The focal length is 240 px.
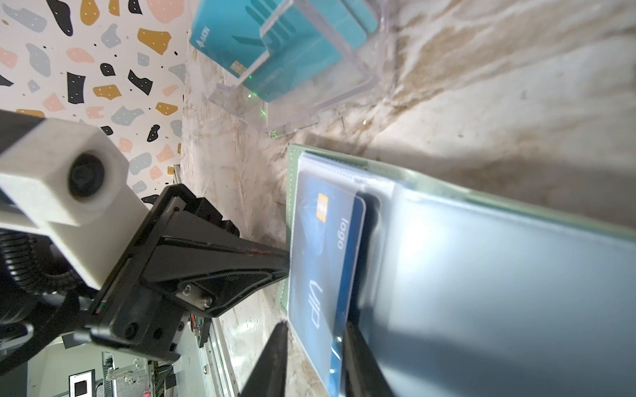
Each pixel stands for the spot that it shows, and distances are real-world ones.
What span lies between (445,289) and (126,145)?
0.662 metres

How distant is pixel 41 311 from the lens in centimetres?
15.3

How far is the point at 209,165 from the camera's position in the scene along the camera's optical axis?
0.323m

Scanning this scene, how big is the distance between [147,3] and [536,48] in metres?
0.601

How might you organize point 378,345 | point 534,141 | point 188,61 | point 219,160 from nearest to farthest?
1. point 534,141
2. point 378,345
3. point 219,160
4. point 188,61

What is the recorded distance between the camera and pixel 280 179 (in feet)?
0.546

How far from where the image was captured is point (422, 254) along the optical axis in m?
0.072

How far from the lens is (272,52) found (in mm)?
100

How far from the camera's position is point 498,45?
67 millimetres

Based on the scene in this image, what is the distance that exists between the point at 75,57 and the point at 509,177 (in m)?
0.646

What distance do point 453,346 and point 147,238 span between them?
0.169 meters

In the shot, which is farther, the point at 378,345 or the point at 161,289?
the point at 161,289

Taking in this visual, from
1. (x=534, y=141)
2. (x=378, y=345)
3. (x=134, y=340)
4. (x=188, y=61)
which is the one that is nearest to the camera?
(x=534, y=141)

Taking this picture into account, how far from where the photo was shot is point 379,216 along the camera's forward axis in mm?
83

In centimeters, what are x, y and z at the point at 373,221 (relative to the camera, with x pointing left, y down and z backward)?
(-2.0, 0.8, -8.5)

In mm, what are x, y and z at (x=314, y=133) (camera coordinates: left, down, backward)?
(2, -35, -135)

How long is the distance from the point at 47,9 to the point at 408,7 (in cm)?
59.7

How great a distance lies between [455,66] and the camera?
7.6 centimetres

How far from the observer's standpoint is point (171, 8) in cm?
45.0

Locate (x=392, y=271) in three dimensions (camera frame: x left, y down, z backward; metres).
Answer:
(-0.025, 0.023, -0.080)

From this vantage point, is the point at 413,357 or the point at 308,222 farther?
the point at 308,222

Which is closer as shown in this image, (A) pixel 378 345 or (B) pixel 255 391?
(B) pixel 255 391

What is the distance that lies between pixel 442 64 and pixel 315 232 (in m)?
0.076
